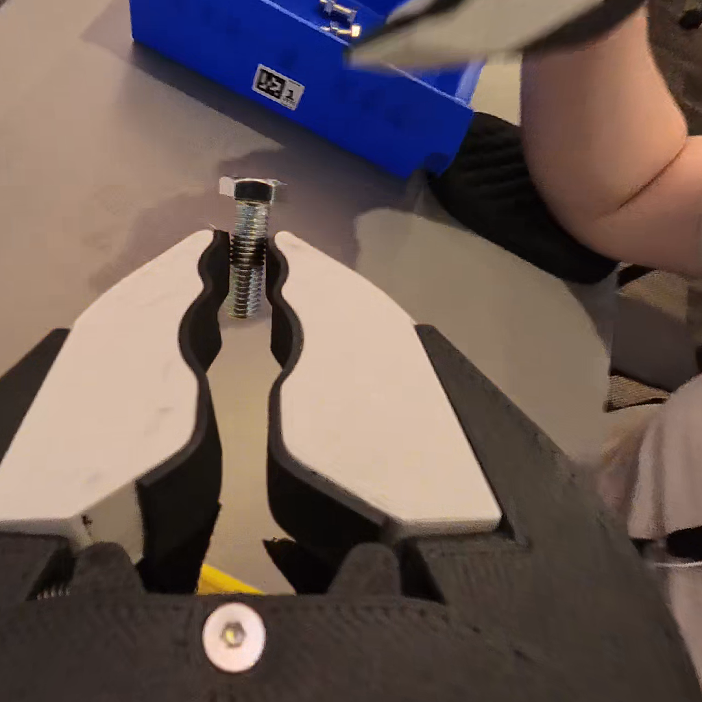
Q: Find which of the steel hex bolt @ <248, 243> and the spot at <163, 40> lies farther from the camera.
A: The spot at <163, 40>
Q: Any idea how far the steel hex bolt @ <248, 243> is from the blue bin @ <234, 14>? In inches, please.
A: ~11.9 in
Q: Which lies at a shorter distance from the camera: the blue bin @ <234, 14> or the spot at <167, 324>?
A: The spot at <167, 324>
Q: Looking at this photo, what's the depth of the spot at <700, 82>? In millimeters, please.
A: ~2047 mm
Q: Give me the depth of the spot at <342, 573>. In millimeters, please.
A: ~64 mm
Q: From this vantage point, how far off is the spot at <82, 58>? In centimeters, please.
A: ~36.0 cm
